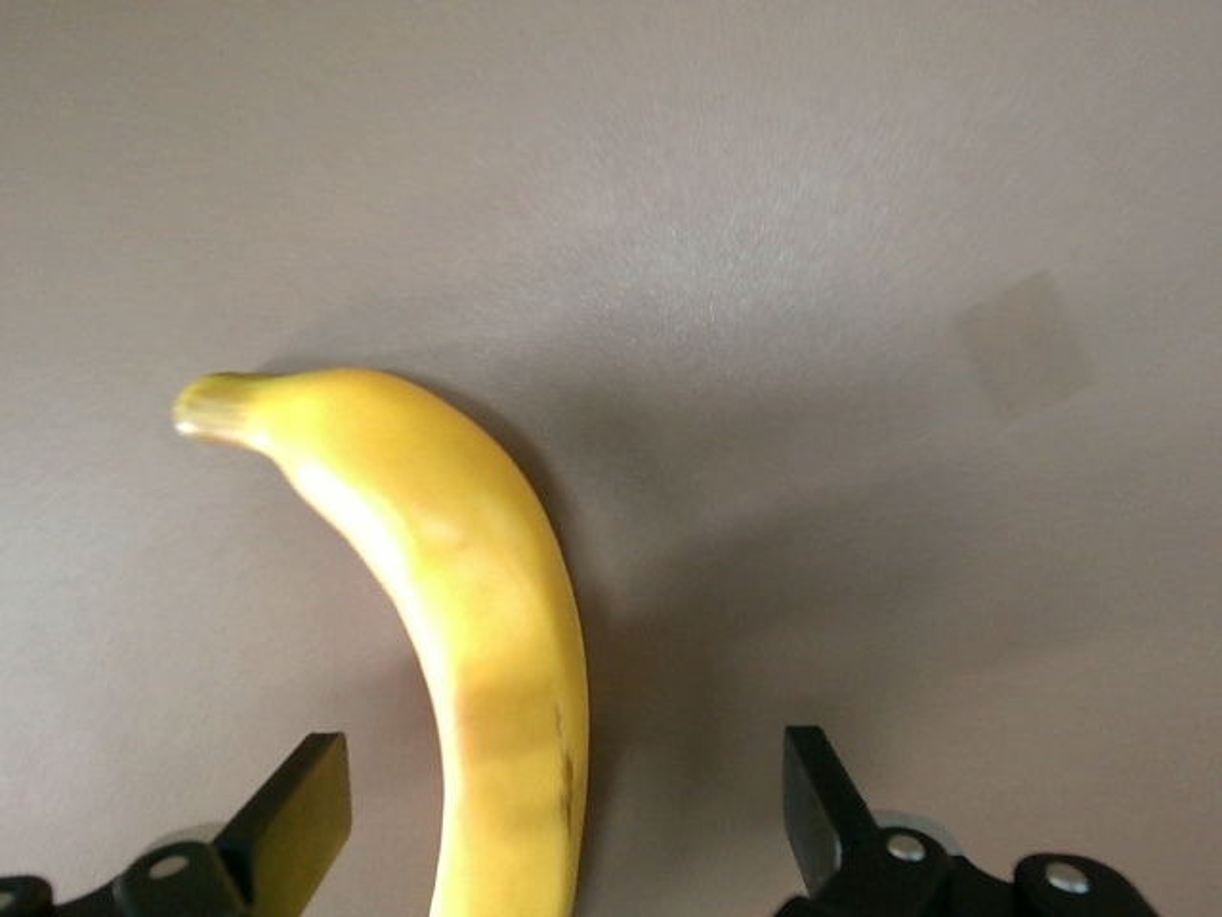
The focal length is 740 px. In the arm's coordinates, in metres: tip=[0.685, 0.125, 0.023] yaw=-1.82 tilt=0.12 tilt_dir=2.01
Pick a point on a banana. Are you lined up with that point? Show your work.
Banana: pixel (480, 595)
Where the gripper would land: (573, 736)
Gap right in the image ≈ -0.019 m
Gap up in the image ≈ 0.034 m
Image right, in the arm's axes = (cos(yaw), sin(yaw)) = (cos(-1.82), sin(-1.82)) = (-0.247, -0.969)
Image up, in the arm's axes = (-sin(yaw), cos(yaw)) = (0.969, -0.247)
Move = gap right × image right + gap up × image up = -0.019 × (-0.247, -0.969) + 0.034 × (0.969, -0.247) = (0.038, 0.010) m
Goal = tip + move = (0.685, 0.125) + (0.038, 0.010) = (0.723, 0.135) m
Length of the move = √(0.038² + 0.010²) = 0.039 m
Lined up (within 0.02 m)? 0.039 ≥ 0.02, so no
